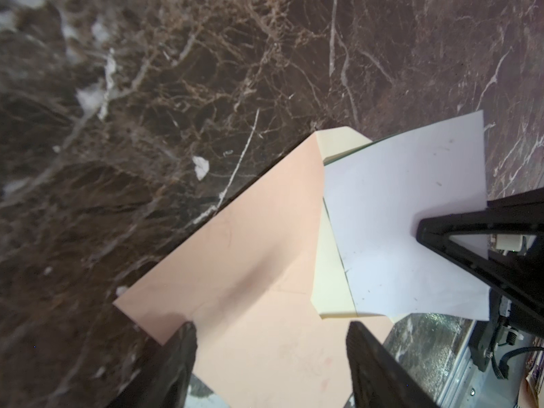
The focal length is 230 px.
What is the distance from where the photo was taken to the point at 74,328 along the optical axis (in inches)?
3.00

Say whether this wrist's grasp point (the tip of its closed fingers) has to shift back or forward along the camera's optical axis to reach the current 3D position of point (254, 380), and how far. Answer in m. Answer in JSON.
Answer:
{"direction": "forward", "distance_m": 0.024}

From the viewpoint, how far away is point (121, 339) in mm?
84

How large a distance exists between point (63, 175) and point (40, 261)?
26mm

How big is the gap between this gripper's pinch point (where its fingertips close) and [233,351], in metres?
0.028

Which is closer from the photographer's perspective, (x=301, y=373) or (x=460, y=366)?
(x=301, y=373)

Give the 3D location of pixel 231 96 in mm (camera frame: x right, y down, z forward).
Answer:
(-17, -42, 95)

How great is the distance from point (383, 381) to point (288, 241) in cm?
6.6

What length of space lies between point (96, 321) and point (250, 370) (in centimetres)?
7.5

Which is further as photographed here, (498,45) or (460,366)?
(460,366)

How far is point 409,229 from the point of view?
0.143 metres

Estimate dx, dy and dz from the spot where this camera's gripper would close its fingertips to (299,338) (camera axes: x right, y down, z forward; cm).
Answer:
(1.7, 2.1, 3.7)

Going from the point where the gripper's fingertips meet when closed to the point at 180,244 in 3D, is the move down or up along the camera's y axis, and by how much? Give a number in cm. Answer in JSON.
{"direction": "up", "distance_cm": 3.5}

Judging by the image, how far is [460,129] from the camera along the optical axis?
11.6 cm

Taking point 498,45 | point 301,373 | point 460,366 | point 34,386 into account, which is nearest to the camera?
point 34,386

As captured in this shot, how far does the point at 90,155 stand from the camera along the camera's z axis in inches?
2.88

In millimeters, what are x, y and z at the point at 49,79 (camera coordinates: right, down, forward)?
(-65, -34, 66)

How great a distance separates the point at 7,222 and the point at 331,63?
0.143 meters

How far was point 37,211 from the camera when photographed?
2.67 inches

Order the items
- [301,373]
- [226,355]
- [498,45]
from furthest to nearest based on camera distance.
[498,45] → [301,373] → [226,355]

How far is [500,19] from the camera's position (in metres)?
0.234

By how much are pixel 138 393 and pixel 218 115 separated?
0.289 ft

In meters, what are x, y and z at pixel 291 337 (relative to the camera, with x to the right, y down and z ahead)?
(0.011, 0.070, 0.128)

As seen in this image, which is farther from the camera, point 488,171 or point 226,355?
point 488,171

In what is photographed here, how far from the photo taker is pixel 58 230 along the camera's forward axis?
0.233 ft

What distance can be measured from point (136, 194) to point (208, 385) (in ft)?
0.285

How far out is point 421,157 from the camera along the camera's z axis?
0.126 metres
